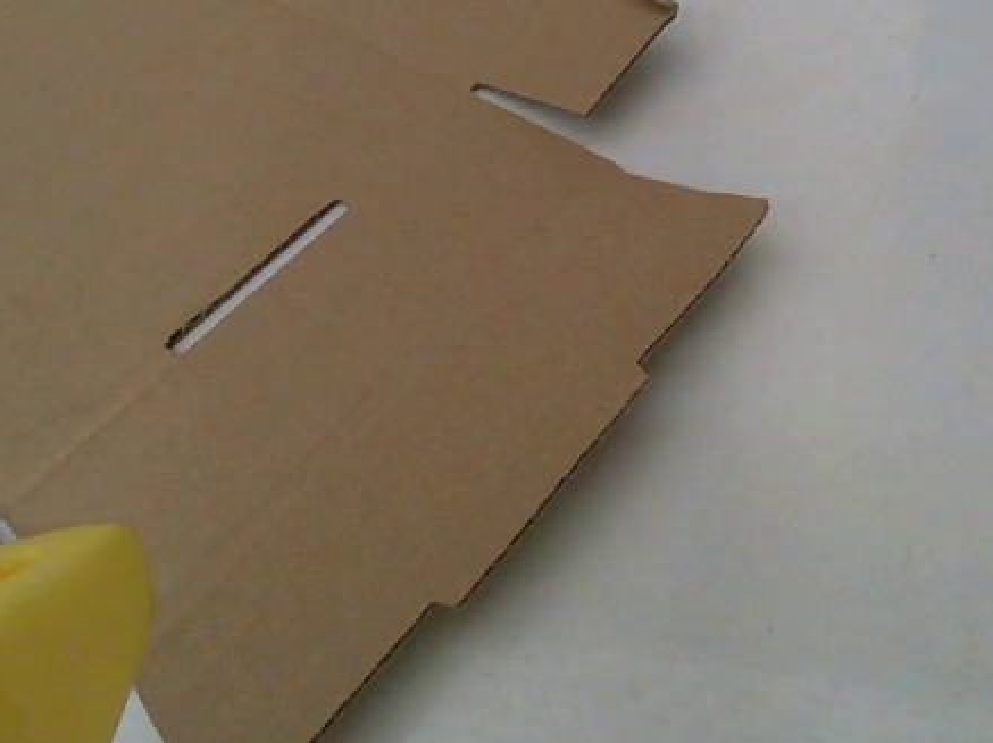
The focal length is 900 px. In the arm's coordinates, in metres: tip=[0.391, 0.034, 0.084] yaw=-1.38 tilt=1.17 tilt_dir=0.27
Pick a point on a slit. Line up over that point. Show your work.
Slit: pixel (330, 214)
Where the gripper would land: (662, 730)
Gap right in the picture ≈ -0.084 m
Gap up in the picture ≈ 0.129 m
Picture right, in the arm's axes = (cos(yaw), sin(yaw)) = (cos(-1.38), sin(-1.38)) = (0.190, -0.982)
Picture up, in the arm's axes = (-sin(yaw), cos(yaw)) = (0.982, 0.190)
Move = gap right × picture right + gap up × picture up = -0.084 × (0.190, -0.982) + 0.129 × (0.982, 0.190) = (0.111, 0.107) m
New position = tip + move = (0.391, 0.034) + (0.111, 0.107) = (0.502, 0.141) m
Distance to move = √(0.111² + 0.107²) = 0.154 m
Lined up already (within 0.02 m)? 0.154 ≥ 0.02, so no
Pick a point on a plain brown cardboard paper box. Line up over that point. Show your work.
Plain brown cardboard paper box: pixel (103, 128)
Where the gripper would land: (662, 730)
Gap right in the picture ≈ -0.173 m
Gap up in the picture ≈ 0.181 m
Picture right, in the arm's axes = (cos(yaw), sin(yaw)) = (cos(-1.38), sin(-1.38)) = (0.190, -0.982)
Picture up, in the arm's axes = (-sin(yaw), cos(yaw)) = (0.982, 0.190)
Move = gap right × picture right + gap up × picture up = -0.173 × (0.190, -0.982) + 0.181 × (0.982, 0.190) = (0.145, 0.204) m
New position = tip + move = (0.391, 0.034) + (0.145, 0.204) = (0.536, 0.238) m
Distance to move = √(0.145² + 0.204²) = 0.250 m
Lined up already (within 0.02 m)? 0.250 ≥ 0.02, so no
